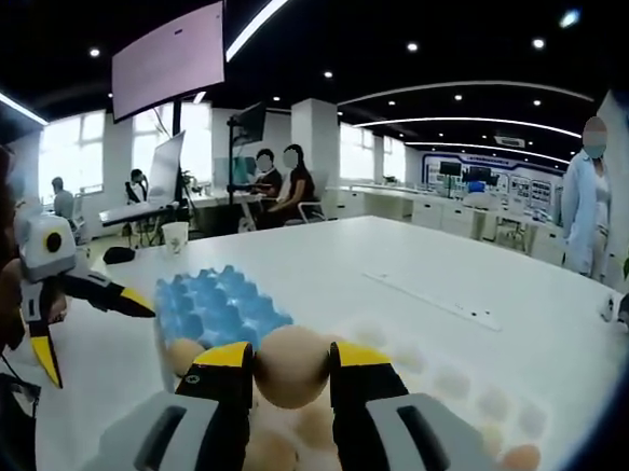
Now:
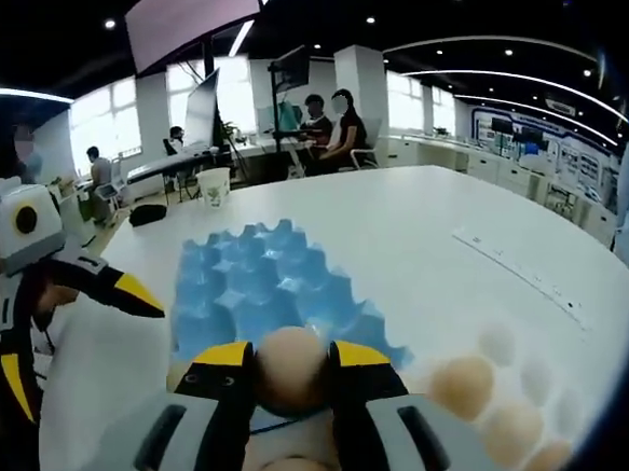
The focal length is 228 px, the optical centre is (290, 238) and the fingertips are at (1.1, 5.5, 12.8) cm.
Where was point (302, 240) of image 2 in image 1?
[254, 290]
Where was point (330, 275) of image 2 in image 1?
[277, 315]
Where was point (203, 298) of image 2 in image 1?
[177, 321]
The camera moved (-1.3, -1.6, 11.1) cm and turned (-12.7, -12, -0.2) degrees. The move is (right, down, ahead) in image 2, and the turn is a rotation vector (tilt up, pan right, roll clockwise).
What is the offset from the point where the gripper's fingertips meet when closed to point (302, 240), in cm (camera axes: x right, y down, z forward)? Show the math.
Match in image 1: (254, 290)
Lens distortion: too large to triangulate
Depth ≈ 25.7 cm
Right of the camera = (x − centre x) × depth / focal length = (302 − 290) × 25.7 / 228 = 1.4 cm
Down from the camera = (y − centre y) × depth / focal length = (240 − 238) × 25.7 / 228 = 0.2 cm
Offset = (right, down, depth) − fingertips = (1.4, 0.2, 25.7) − (1.1, 5.5, 12.8) = (0.3, -5.3, 12.9) cm
Between the fingers? no
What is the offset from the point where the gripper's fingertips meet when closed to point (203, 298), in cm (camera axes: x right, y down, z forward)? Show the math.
Match in image 1: (177, 321)
Lens distortion: too large to triangulate
Depth ≈ 18.4 cm
Right of the camera ≈ -7.6 cm
Down from the camera ≈ 5.2 cm
Offset = (right, down, depth) − fingertips = (-7.6, 5.2, 18.4) − (1.1, 5.5, 12.8) = (-8.7, -0.3, 5.6) cm
Between the fingers? no
